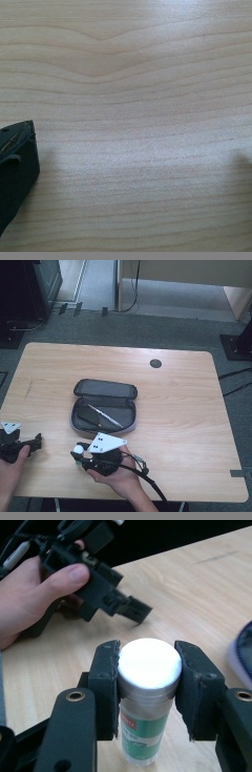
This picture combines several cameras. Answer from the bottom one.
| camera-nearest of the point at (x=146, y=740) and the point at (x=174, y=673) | The point at (x=174, y=673). |
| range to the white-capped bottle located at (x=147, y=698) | 3.3 in. |
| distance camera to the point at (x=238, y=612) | 10.9 in. |
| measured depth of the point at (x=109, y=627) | 11.2 in. |
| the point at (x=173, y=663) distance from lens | 3.5 in. |
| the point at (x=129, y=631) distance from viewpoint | 10.8 in. |
